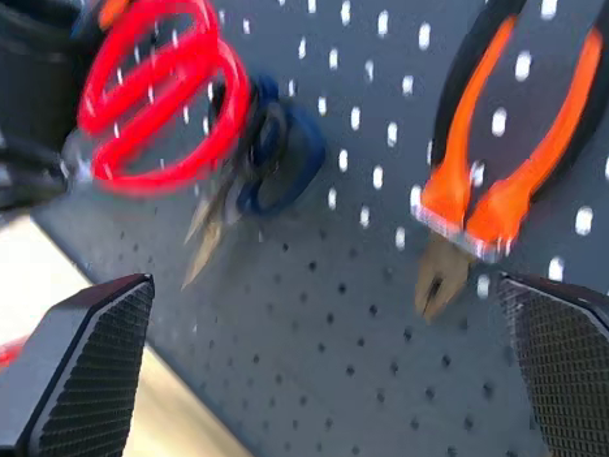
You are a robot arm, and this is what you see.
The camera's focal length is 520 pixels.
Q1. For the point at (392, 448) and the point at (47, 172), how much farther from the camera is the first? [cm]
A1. 7.1 centimetres

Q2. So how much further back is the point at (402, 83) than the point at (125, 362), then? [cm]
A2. 15.5 centimetres

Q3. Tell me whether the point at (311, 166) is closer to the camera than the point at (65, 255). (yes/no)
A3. yes

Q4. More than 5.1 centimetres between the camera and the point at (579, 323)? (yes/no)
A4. yes

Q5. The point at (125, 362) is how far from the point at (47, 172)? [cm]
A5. 17.2 centimetres

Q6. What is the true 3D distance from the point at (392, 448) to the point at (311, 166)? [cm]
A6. 17.0 centimetres

